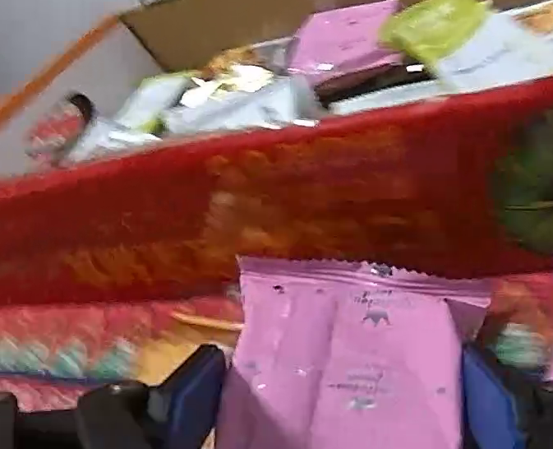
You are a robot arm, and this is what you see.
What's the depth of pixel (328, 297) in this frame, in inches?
It's roughly 6 inches from the lens.

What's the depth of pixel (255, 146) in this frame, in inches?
It's roughly 7 inches from the lens.

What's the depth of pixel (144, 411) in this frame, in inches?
It's roughly 4 inches from the lens.

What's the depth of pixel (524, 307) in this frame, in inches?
It's roughly 7 inches from the lens.

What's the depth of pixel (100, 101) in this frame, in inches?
It's roughly 15 inches from the lens.

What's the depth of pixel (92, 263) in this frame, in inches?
It's roughly 9 inches from the lens.

